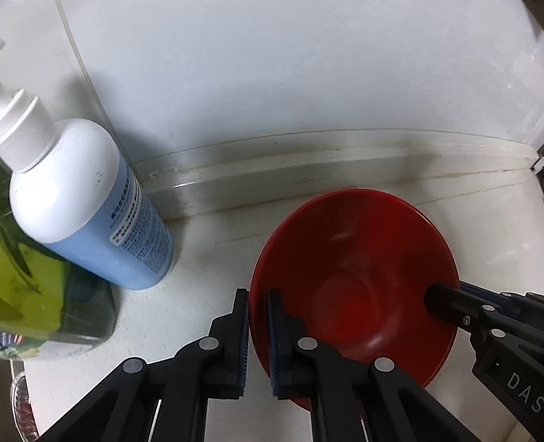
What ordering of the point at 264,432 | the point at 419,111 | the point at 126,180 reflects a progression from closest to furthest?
1. the point at 126,180
2. the point at 264,432
3. the point at 419,111

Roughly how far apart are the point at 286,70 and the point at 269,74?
0.010 m

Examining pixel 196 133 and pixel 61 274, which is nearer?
pixel 61 274

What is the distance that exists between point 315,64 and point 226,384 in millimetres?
151

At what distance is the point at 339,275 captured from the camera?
6.21 inches

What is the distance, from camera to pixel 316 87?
5.19 inches

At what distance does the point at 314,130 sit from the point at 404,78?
3.05 inches

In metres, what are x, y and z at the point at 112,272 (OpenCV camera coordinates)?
(-0.088, 0.028, 0.116)

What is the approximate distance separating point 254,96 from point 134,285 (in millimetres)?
140

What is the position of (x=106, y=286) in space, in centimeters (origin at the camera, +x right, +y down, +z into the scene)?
(-11.8, 4.6, 14.5)

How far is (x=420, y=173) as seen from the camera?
223mm

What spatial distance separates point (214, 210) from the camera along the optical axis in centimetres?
19.4

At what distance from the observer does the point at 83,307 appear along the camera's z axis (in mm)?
111

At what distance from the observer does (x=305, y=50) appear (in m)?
0.108

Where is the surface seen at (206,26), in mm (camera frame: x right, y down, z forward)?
(-28, -88, 84)

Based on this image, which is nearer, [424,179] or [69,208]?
[69,208]

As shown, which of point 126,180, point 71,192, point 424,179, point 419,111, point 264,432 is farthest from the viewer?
point 424,179

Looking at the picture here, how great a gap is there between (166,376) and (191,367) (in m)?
0.011

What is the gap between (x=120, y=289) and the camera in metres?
0.160

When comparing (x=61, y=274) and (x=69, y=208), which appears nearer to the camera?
(x=69, y=208)

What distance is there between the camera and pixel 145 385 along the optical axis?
56 mm

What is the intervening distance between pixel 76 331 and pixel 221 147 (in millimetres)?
150

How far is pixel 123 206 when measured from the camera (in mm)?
92
